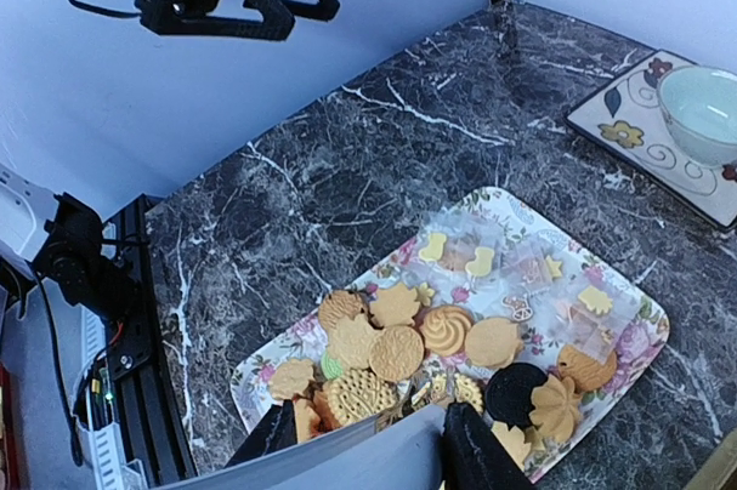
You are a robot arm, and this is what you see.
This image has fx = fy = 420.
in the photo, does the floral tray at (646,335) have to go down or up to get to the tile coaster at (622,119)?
up
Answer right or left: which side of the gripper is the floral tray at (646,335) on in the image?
right
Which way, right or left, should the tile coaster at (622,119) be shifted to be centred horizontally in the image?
left
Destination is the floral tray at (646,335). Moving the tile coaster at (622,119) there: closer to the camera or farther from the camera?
closer
